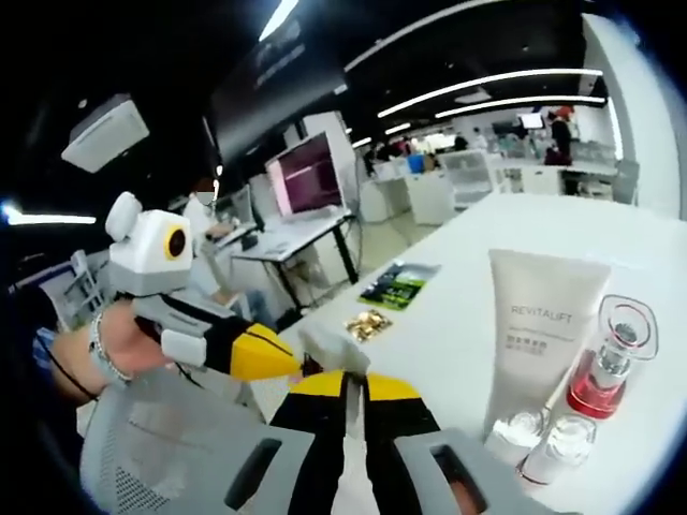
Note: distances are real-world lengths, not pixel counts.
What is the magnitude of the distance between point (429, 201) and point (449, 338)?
2734 mm

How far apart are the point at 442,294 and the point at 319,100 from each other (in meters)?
0.511

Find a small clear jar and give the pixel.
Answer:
(564,440)

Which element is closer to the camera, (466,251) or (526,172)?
(466,251)

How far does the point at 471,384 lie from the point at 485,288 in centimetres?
19.7

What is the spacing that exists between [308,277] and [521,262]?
2.168 meters

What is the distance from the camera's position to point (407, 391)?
0.085m

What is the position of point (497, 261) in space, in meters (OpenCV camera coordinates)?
(0.063, -0.003, 0.089)

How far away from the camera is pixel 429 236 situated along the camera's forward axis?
0.646 metres

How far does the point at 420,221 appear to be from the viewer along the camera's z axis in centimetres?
301.9

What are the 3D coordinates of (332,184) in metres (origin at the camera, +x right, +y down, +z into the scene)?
(-0.070, -0.231, 0.593)

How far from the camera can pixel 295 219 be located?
2.418 ft

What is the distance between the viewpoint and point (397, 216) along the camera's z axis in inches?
153.12

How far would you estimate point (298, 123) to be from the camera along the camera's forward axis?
2.048 feet

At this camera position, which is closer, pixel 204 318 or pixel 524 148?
pixel 204 318

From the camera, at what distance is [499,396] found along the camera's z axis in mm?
108

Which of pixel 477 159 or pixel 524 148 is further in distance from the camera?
pixel 524 148

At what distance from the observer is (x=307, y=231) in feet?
1.902
